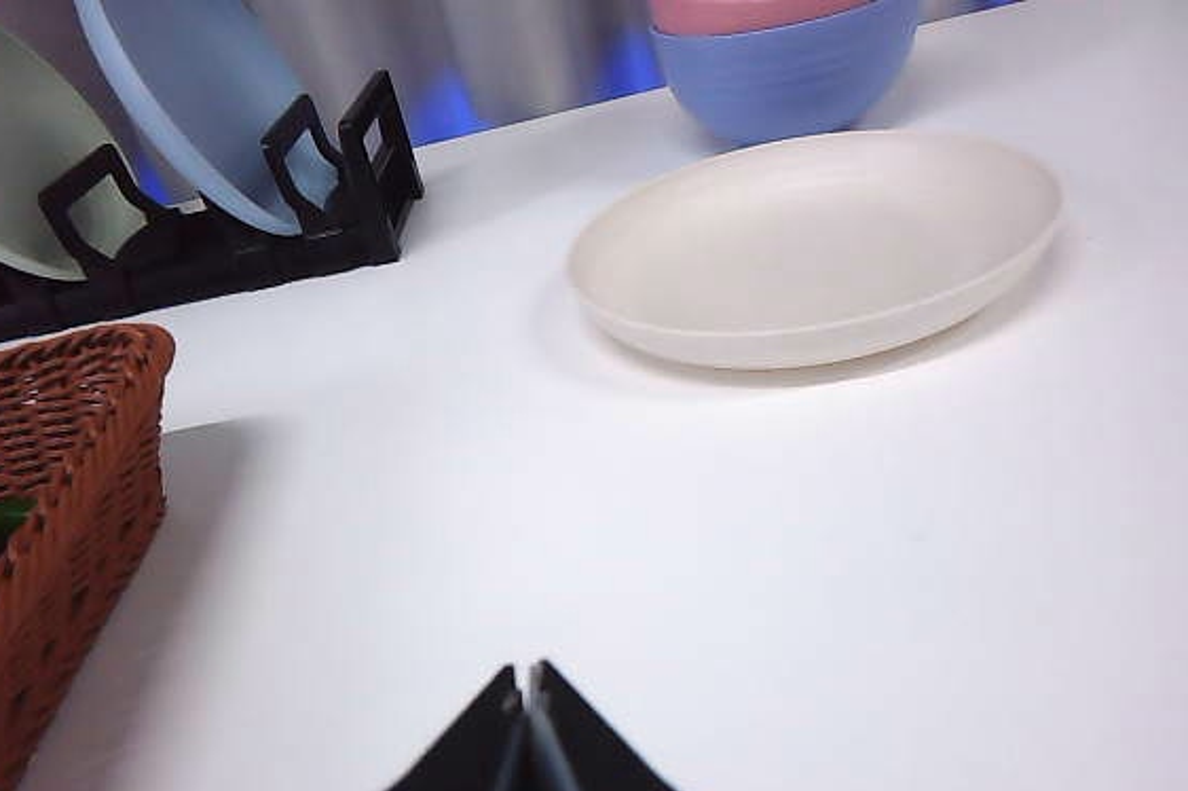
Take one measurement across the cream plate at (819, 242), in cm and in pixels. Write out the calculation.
Actual size ≈ 18.7 cm
Edge pixels: (576, 291), (1059, 210)
Size in the image = √((1059 - 576)² + (291 - 210)²) = 490 px
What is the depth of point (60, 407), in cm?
38.6
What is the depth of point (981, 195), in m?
0.409
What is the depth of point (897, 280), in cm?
39.5
